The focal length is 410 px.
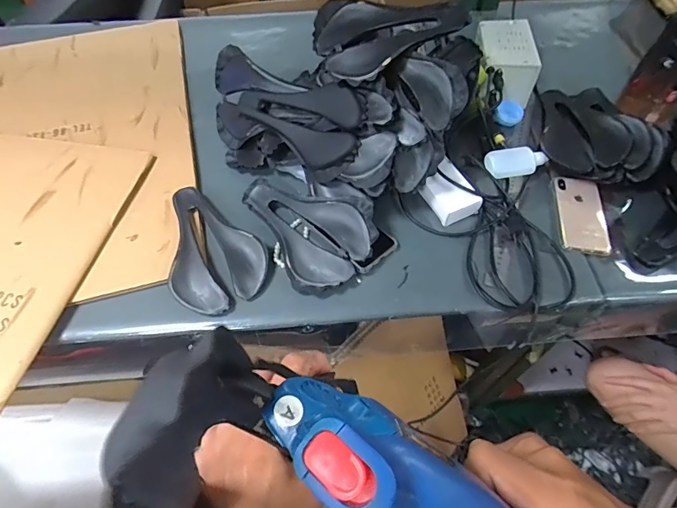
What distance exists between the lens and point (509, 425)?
1.274 m

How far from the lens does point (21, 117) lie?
2.659 ft

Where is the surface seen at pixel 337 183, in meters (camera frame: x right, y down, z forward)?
(0.000, -0.107, 0.624)

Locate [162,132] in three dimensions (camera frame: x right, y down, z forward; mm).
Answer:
(-318, -220, 761)

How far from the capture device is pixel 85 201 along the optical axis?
0.672 meters

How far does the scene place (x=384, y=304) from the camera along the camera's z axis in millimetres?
566

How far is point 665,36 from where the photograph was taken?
61.7 cm

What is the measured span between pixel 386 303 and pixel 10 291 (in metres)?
0.515

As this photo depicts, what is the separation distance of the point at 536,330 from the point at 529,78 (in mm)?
452

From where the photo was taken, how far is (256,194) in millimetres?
667

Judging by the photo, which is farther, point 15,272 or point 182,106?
point 182,106

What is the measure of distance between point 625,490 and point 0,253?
158.5 centimetres

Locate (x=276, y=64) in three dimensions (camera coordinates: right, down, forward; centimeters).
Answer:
(-13.9, -42.7, 94.1)

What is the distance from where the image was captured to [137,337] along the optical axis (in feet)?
1.864

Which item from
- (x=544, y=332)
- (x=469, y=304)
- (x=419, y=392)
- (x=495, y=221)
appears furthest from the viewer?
(x=419, y=392)

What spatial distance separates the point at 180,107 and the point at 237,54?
0.182 m

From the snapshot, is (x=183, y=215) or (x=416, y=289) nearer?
(x=416, y=289)

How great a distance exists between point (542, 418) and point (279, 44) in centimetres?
129.0

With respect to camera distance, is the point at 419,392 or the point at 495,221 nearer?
the point at 495,221

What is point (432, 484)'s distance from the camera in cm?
14.5

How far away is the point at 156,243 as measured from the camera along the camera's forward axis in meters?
0.630

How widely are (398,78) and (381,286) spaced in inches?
12.05

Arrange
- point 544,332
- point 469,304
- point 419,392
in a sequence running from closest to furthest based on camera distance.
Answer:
1. point 469,304
2. point 544,332
3. point 419,392
